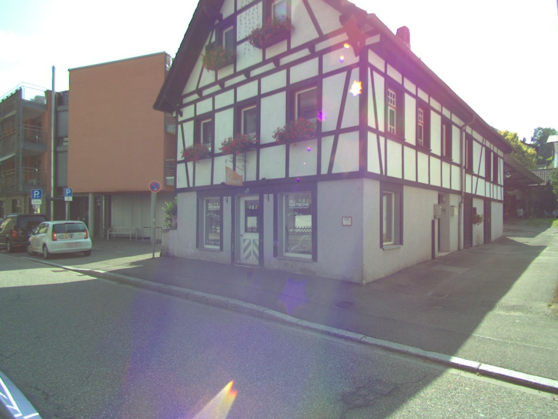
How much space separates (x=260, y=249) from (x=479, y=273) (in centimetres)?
567

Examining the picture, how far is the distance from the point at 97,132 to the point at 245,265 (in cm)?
1622

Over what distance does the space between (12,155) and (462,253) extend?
29.8 metres

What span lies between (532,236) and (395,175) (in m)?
14.4

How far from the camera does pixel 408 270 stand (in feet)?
30.4

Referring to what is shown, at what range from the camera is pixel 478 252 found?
1270 cm

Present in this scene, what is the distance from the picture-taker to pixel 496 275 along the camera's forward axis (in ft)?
28.3

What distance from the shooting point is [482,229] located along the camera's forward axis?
51.8 ft

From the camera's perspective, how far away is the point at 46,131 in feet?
85.0

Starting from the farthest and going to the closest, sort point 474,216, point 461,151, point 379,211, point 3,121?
point 3,121, point 474,216, point 461,151, point 379,211

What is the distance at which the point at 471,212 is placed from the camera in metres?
14.4

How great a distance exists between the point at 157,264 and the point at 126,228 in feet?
45.3

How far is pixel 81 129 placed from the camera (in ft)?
71.9

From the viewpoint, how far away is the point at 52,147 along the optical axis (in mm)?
25868

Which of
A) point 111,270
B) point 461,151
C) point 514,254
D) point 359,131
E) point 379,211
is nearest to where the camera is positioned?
point 359,131

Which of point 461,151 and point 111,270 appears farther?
point 461,151

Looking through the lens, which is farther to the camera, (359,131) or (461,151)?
(461,151)

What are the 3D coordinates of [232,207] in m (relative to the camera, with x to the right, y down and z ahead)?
(-1.40, -0.07, 10.71)

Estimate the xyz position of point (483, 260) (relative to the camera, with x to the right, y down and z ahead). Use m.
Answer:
(6.36, 1.53, 10.88)

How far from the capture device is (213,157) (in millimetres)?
11146

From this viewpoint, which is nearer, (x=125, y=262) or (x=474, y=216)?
(x=125, y=262)

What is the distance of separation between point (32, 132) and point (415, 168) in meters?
30.3

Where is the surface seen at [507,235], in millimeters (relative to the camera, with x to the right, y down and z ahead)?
(12627, 1416, 19339)
